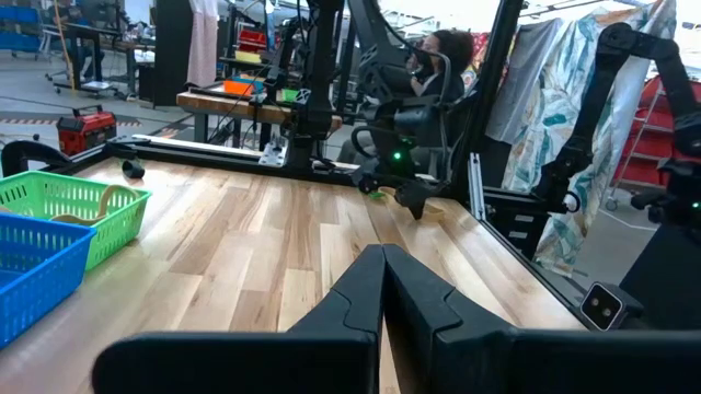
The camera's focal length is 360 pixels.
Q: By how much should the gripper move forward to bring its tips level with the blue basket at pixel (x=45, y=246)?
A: Approximately 19.9 cm.
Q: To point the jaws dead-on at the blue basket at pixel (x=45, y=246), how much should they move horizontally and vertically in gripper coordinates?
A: 30.1 cm left, then 9.9 cm down.
